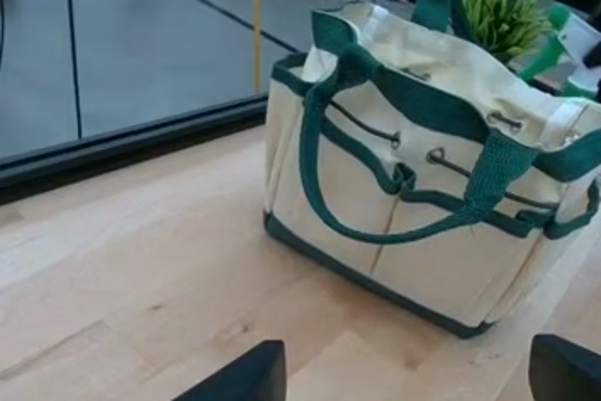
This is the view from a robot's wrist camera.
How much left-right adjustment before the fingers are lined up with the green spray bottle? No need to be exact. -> right by 17cm
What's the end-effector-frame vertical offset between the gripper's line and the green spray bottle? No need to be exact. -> up by 7cm
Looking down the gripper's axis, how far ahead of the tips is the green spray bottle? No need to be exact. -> approximately 40cm
